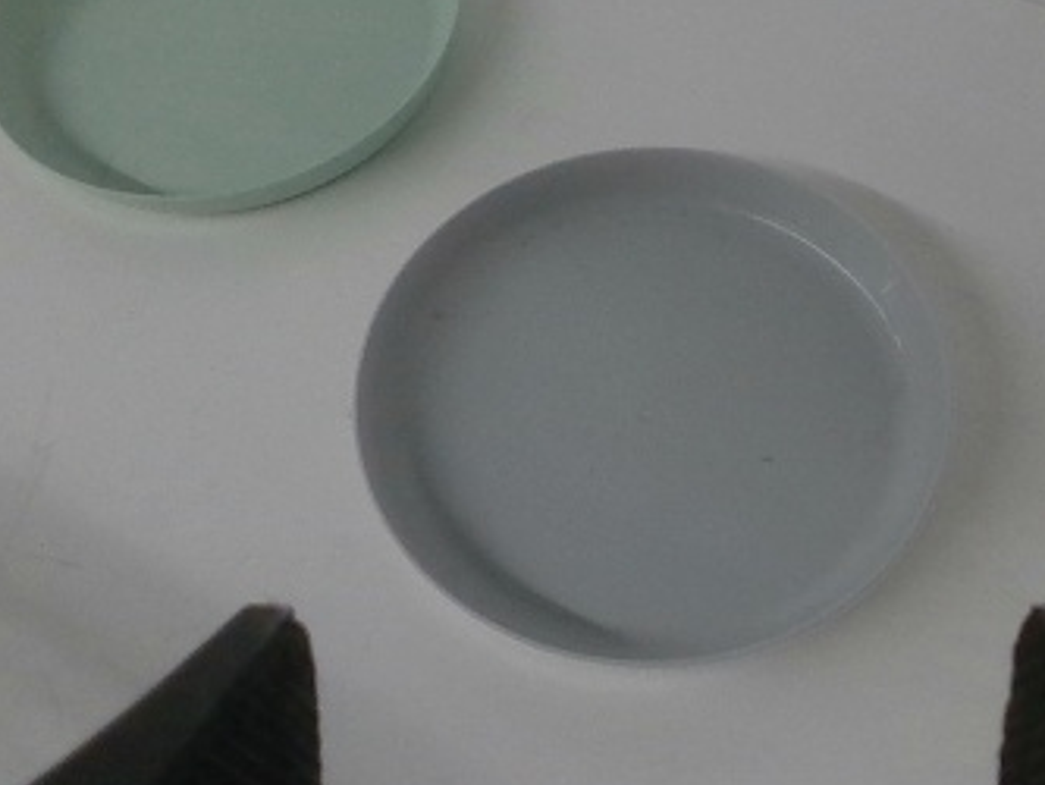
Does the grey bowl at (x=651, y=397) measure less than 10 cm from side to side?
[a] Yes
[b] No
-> b
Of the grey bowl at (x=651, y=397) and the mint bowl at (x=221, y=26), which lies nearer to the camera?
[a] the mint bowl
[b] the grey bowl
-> b
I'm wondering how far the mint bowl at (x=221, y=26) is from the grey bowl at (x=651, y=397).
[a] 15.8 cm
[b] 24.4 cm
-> b
